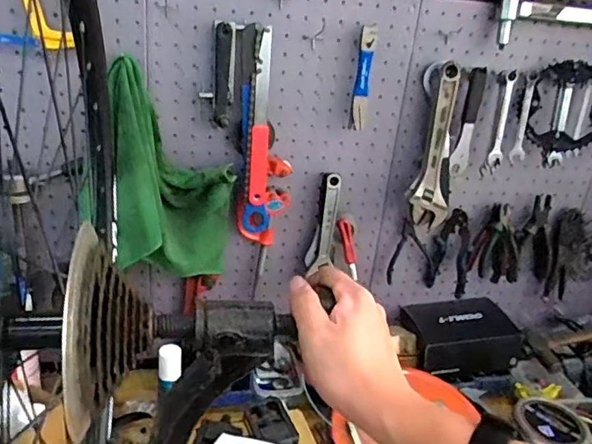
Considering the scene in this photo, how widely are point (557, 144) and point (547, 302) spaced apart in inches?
15.92

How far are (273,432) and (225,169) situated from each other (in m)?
0.44

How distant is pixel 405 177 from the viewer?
3.420 ft

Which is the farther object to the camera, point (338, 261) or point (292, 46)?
point (338, 261)

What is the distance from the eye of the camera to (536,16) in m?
0.93

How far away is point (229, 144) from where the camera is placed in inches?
37.72

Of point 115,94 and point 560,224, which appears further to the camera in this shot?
point 560,224

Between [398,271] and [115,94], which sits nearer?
[115,94]

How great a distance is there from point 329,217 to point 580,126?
503 millimetres

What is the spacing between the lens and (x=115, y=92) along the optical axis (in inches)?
33.22

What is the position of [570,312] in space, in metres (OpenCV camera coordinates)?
(0.641, 0.211, 1.249)

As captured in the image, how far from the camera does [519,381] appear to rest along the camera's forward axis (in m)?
1.12

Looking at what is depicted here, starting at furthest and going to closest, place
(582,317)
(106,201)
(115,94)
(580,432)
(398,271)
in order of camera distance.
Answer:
1. (582,317)
2. (398,271)
3. (580,432)
4. (115,94)
5. (106,201)

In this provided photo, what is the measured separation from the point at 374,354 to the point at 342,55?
659 mm

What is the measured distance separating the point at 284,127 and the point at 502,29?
0.41m

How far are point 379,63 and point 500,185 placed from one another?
36.4 centimetres

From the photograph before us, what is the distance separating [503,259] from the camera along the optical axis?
3.711ft

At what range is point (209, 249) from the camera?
3.153 feet

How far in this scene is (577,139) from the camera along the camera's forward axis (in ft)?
3.36

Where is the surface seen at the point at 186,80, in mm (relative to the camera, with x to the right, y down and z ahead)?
(-182, -236, 894)

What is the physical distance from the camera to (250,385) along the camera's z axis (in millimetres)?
1026

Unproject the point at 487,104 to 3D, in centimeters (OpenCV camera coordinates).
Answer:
(35.4, -21.6, 98.8)

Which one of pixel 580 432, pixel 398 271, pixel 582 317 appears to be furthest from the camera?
pixel 582 317
